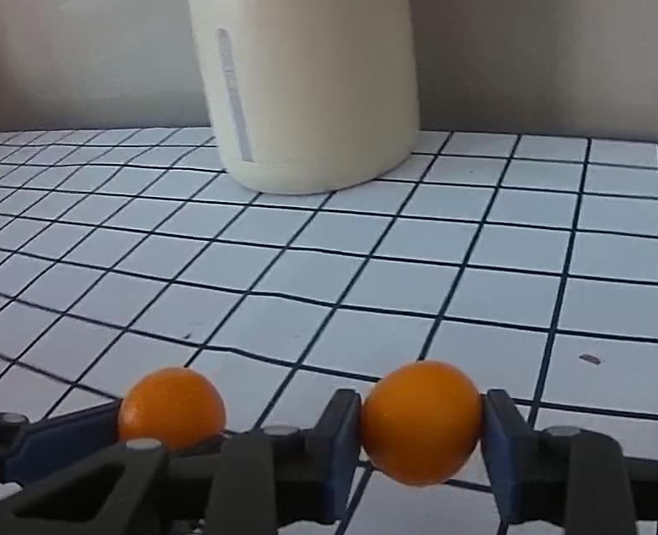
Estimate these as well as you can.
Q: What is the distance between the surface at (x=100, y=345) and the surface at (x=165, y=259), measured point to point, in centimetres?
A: approx. 7.2 centimetres
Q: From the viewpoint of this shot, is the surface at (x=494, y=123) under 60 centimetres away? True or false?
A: true
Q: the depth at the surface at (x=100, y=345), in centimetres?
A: approx. 28.7 centimetres
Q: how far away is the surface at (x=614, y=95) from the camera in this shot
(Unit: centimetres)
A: approx. 39.1 centimetres
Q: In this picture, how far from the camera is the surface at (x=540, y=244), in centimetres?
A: approx. 29.4 centimetres
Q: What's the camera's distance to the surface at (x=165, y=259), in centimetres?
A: approx. 34.3 centimetres
